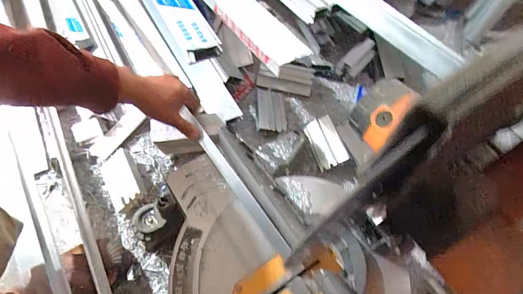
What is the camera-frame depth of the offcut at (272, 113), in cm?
73.6
